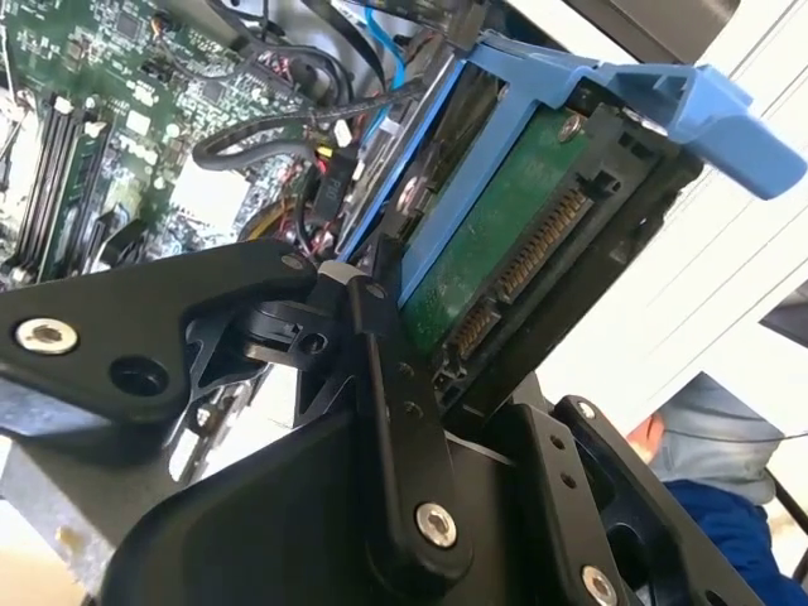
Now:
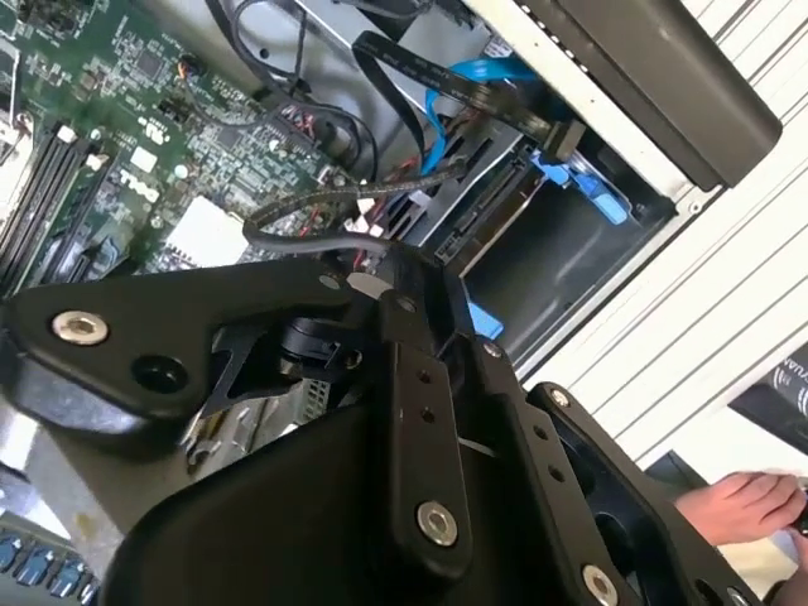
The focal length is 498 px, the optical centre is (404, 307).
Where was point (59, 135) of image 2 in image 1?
[57, 107]
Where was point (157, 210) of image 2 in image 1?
[158, 171]
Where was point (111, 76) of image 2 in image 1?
[95, 43]
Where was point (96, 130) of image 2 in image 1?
[90, 99]
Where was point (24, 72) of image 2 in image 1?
[16, 48]
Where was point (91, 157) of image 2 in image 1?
[88, 124]
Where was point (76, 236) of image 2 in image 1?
[90, 204]
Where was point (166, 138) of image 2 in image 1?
[155, 99]
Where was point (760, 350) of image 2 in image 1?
[788, 260]
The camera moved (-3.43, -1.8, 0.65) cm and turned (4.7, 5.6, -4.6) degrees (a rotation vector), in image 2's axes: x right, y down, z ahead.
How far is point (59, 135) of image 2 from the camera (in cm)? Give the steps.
Same point in image 1: (57, 107)
Lens distortion: small
Corrected for the turn = (57, 107) rotated by (-4.7, -5.6, 4.6) degrees = (9, 110)
Disparity in x = 9 - 59 = -50 px
Pixels from centre = 9 - 404 = -395 px
Depth = (focal length * move right - pixels from centre * move ahead) / disparity = (498 * (-3.43) - (-395) * 0.65) / (-50) = (-1708.14 - (-256.75)) / (-50) = -1451.39 / (-50) = 29.0 cm
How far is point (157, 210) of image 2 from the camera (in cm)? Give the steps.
Same point in image 1: (158, 171)
Lens distortion: small
Corrected for the turn = (158, 171) rotated by (-4.7, -5.6, 4.6) degrees = (111, 186)
Disparity in x = 111 - 157 = -46 px
Pixels from centre = 111 - 404 = -293 px
Depth = (focal length * move right - pixels from centre * move ahead) / disparity = (498 * (-3.43) - (-293) * 0.65) / (-46) = (-1708.14 - (-190.45)) / (-46) = -1517.69 / (-46) = 33.0 cm
